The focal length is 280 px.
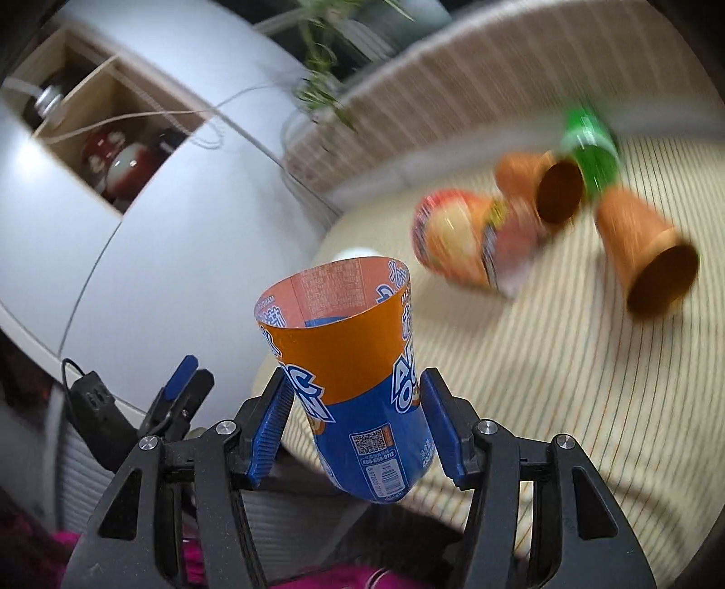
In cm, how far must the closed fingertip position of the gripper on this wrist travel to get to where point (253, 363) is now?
51.0

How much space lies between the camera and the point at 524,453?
6.2 centimetres

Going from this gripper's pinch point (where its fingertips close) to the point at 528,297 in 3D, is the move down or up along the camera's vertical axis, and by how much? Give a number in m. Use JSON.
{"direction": "up", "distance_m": 0.040}

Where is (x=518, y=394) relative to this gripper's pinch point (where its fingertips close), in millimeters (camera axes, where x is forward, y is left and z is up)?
(44, -117, -32)

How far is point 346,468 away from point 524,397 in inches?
5.62

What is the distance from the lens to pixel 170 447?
0.207 ft

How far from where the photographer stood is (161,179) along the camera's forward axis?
421 mm

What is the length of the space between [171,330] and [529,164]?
0.615 m

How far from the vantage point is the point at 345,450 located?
0.097 metres

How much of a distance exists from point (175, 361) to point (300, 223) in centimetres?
41.3

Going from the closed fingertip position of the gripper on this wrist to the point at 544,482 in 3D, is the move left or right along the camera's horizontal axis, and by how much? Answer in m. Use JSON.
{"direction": "right", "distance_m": 0.054}

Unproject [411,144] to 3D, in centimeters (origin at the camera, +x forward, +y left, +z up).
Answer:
(38.5, -8.5, 24.8)

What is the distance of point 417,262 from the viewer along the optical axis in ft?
1.110

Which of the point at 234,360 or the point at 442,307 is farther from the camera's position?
the point at 234,360

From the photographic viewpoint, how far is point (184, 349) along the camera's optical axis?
1.582 feet

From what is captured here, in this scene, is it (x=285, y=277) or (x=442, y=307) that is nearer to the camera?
(x=442, y=307)

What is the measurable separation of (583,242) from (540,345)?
106 millimetres

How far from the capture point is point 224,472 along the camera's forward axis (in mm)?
54

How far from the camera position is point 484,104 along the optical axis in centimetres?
26.2

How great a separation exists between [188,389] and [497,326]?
0.833ft

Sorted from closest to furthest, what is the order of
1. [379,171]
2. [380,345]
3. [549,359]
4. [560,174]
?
[380,345] → [549,359] → [560,174] → [379,171]

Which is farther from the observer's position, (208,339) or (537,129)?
(208,339)

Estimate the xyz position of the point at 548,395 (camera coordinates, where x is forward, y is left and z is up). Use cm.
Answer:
(15.5, -13.4, -6.6)

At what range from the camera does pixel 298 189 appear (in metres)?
0.609

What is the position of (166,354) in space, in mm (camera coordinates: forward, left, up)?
(458, 383, -107)

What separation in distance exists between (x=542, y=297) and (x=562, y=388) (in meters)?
0.080

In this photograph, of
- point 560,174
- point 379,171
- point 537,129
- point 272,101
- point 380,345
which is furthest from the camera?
point 272,101
